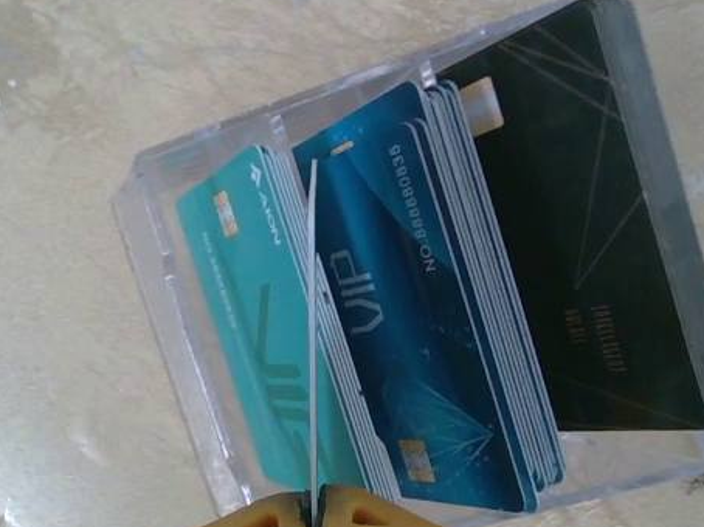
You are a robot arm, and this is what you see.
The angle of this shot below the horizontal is 84°.
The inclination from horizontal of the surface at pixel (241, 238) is 58°.
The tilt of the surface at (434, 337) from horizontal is 50°.
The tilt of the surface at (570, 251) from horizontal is 47°.
